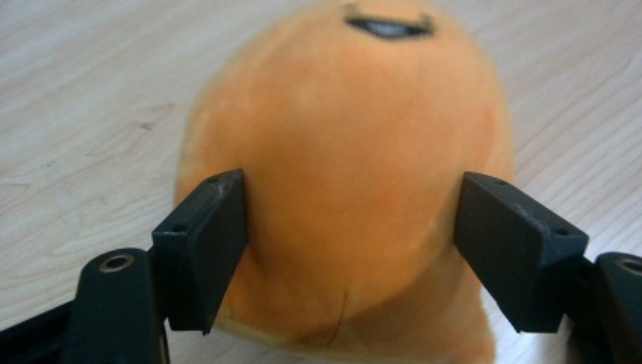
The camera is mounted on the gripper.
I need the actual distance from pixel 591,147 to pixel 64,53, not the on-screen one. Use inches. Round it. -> 14in
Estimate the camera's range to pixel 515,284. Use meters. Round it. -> 0.08m
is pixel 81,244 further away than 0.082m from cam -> yes
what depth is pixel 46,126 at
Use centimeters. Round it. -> 22cm
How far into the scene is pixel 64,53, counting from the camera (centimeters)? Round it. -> 24cm
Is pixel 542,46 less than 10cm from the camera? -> no
